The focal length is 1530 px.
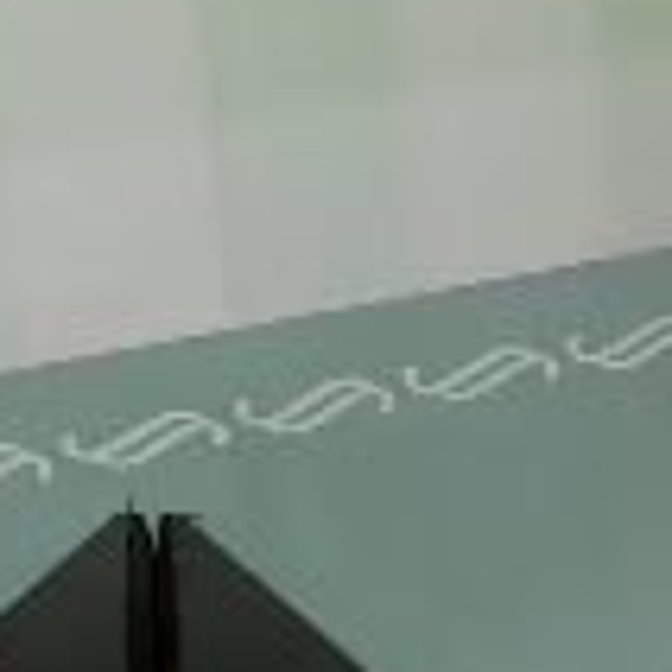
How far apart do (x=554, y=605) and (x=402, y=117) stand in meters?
0.111

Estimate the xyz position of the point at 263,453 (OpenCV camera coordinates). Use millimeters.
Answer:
(-15, 24, 307)

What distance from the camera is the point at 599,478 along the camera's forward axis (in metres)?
0.331

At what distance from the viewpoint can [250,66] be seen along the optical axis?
11.40 inches

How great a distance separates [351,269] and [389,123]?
0.097ft

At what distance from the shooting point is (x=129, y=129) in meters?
0.285

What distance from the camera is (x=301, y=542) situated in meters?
0.314

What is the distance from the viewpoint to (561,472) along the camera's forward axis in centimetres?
32.8

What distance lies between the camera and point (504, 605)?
0.330m

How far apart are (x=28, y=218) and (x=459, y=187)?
0.282 ft

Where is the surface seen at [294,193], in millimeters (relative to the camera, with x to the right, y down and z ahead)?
(-8, -28, 298)

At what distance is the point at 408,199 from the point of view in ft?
1.000

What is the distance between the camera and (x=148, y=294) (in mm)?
293

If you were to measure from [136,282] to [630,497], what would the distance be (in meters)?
0.118

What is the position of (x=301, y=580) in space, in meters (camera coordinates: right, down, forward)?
(-0.007, 0.050, 0.316)

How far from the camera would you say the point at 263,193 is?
296mm

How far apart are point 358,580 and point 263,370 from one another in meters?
0.050

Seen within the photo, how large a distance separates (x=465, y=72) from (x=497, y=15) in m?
0.012
